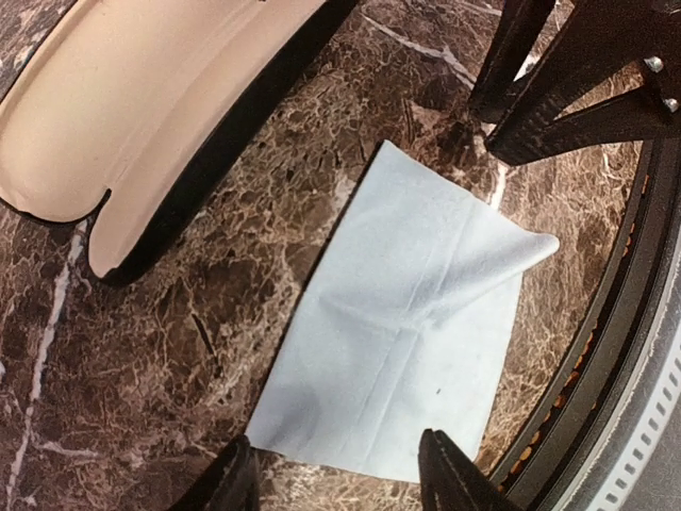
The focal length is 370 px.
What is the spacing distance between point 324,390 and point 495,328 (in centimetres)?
7.8

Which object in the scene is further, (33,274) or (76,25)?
(33,274)

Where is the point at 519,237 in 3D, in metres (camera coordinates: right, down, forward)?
(0.087, -0.009, 0.153)

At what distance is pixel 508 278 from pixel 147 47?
0.605 ft

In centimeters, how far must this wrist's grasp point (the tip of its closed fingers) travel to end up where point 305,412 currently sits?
4.6

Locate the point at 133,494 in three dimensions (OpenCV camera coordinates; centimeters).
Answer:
(-8.8, 10.6, 12.3)

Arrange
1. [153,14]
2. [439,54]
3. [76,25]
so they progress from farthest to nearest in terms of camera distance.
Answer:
1. [439,54]
2. [153,14]
3. [76,25]

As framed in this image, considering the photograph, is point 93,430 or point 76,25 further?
point 93,430

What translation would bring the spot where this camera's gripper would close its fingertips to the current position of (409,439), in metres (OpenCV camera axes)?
(0.030, 0.023, 0.047)

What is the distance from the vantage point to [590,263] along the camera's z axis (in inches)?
6.20

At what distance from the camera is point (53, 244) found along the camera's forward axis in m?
0.13

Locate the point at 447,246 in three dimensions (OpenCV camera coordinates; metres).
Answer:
(0.049, -0.004, 0.148)

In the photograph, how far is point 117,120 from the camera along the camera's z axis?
0.12 meters

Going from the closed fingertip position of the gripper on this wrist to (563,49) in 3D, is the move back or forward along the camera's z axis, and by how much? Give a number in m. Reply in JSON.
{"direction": "back", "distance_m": 0.024}

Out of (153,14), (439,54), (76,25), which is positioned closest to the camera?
(76,25)

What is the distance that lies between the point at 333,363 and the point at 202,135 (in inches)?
4.12

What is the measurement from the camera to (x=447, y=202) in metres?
0.15

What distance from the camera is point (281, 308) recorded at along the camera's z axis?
139mm

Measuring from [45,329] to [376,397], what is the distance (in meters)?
0.15

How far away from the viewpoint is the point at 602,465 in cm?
14.6

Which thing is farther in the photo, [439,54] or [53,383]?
[439,54]

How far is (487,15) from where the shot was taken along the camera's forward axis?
16.5cm

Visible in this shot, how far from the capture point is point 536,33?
91 mm

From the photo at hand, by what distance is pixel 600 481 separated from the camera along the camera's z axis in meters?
0.14

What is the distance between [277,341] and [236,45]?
0.13 metres

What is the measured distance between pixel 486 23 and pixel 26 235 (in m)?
0.26

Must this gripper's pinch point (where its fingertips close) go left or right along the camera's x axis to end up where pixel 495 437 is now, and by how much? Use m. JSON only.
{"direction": "right", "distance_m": 0.073}
